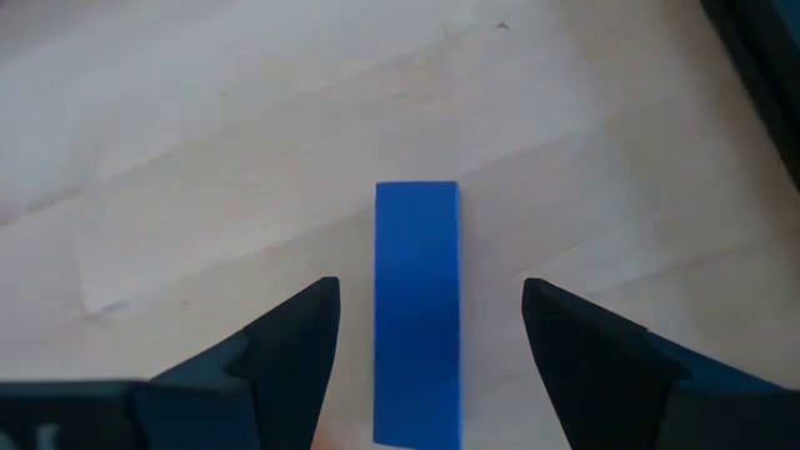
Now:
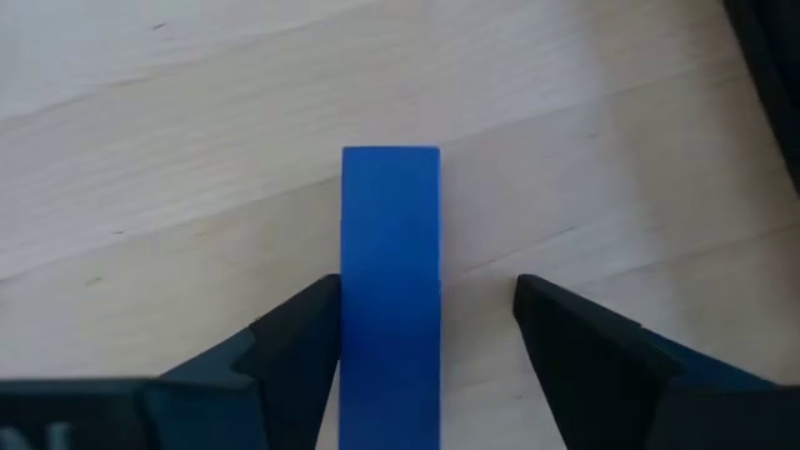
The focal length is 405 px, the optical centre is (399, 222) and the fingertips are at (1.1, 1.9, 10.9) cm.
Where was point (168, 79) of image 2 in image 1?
[234, 132]
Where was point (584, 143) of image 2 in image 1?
[588, 164]
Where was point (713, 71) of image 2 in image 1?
[709, 90]
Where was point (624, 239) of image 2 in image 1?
[632, 250]
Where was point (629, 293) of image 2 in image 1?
[641, 298]
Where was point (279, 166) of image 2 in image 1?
[327, 201]
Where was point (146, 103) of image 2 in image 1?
[218, 153]
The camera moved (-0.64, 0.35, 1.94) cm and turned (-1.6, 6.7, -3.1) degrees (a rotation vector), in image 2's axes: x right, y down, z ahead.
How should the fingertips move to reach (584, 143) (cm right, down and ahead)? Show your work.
Same point in image 1: (588, 164)
Lens distortion: small
Corrected for the turn = (588, 164) rotated by (1.6, -6.7, 3.1) degrees = (537, 164)
Disparity in x = 537 - 584 = -47 px
Pixels from centre = 537 - 399 = 138 px
Depth = (focal length × move right - pixels from centre × move ahead) / disparity = (405 × (-0.64) - 138 × 1.94) / (-47) = (-259.2 - 267.72) / (-47) = -526.92 / (-47) = 11.2 cm
Right of the camera = (x - centre x) × depth / focal length = (584 - 399) × 11.2 / 405 = 5.1 cm
Down from the camera = (y - centre y) × depth / focal length = (143 - 222) × 11.2 / 405 = -2.2 cm
Offset = (right, down, depth) - fingertips = (5.1, -2.2, 11.2) - (1.1, 1.9, 10.9) = (4.0, -4.1, 0.3) cm
Between the fingers? no
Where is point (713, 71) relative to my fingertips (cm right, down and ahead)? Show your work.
Same point in image 1: (709, 90)
Lens distortion: small
Corrected for the turn = (709, 90) rotated by (1.6, -6.7, 3.1) degrees = (648, 103)
Disparity in x = 648 - 713 = -65 px
Pixels from centre = 648 - 399 = 249 px
Depth = (focal length × move right - pixels from centre × move ahead) / disparity = (405 × (-0.64) - 249 × 1.94) / (-65) = (-259.2 - 483.06) / (-65) = -742.26 / (-65) = 11.4 cm
Right of the camera ≈ 9.0 cm
Down from the camera ≈ -4.3 cm
Offset = (right, down, depth) - fingertips = (9.0, -4.3, 11.4) - (1.1, 1.9, 10.9) = (7.9, -6.2, 0.5) cm
Between the fingers? no
